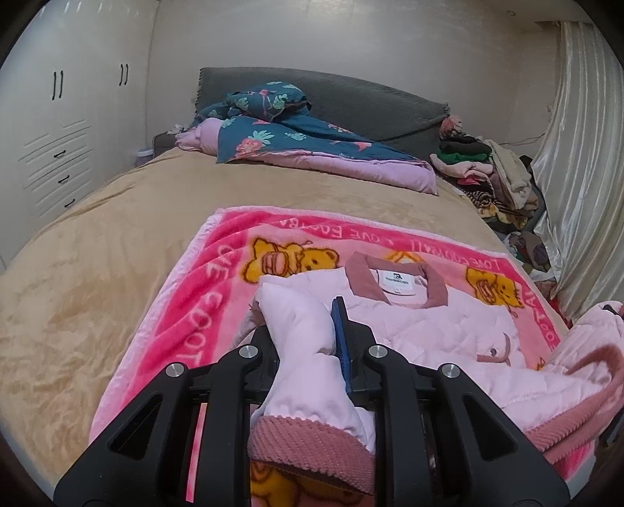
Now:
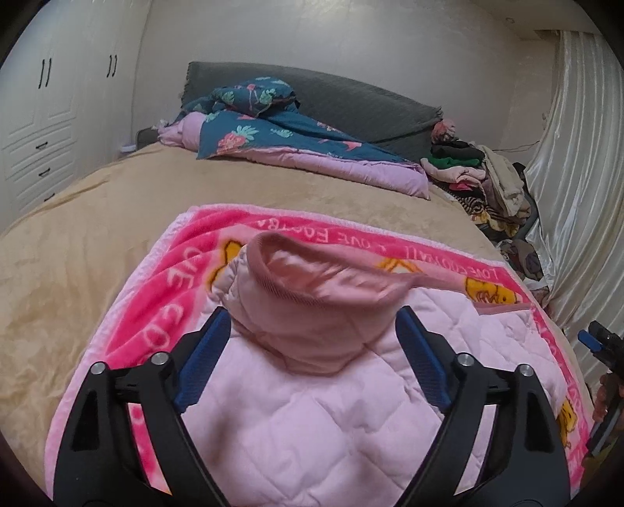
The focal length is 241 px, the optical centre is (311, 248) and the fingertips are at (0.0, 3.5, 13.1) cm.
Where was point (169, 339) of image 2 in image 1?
[211, 320]
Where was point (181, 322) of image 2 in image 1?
[221, 306]
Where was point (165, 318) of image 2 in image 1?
[207, 303]
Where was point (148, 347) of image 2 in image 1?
[194, 327]
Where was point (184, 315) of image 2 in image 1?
[223, 300]
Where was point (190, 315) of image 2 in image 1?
[228, 300]
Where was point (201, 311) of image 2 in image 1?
[238, 297]
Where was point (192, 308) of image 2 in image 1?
[229, 294]
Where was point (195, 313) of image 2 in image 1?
[232, 299]
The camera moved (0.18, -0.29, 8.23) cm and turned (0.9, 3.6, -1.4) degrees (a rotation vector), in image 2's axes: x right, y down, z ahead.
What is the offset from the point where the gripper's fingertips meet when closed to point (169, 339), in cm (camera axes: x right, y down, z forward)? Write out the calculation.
Match in image 1: (211, 320)
Lens distortion: too large to triangulate
Depth by eye ≈ 27.2 cm
Right of the camera ≈ -19.5 cm
Down from the camera ≈ 12.5 cm
From the fingertips = (right, down, depth) − fingertips = (-19.5, 12.5, 27.2) − (0.0, 3.5, 13.1) = (-19.5, 9.0, 14.1) cm
Between the fingers? no
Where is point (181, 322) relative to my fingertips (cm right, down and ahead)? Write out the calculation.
Match in image 1: (221, 306)
Lens distortion: too large to triangulate
Depth by eye ≈ 29.8 cm
Right of the camera ≈ -18.6 cm
Down from the camera ≈ 10.7 cm
From the fingertips = (right, down, depth) − fingertips = (-18.6, 10.7, 29.8) − (0.0, 3.5, 13.1) = (-18.6, 7.2, 16.7) cm
Between the fingers? no
